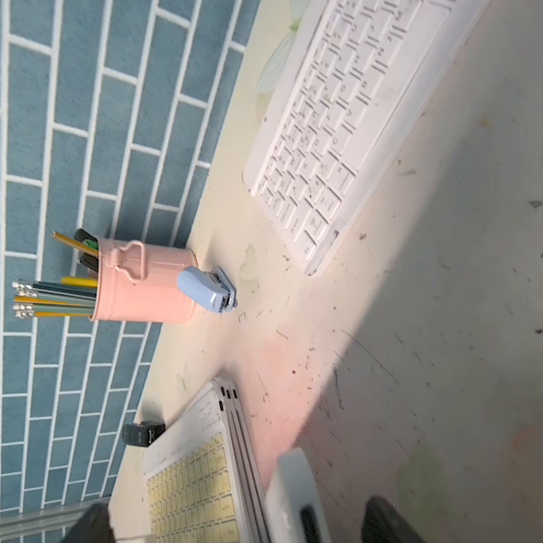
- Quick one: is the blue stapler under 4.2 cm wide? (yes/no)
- no
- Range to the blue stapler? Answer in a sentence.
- Looking through the camera, the blue stapler is about 36.2 cm away.
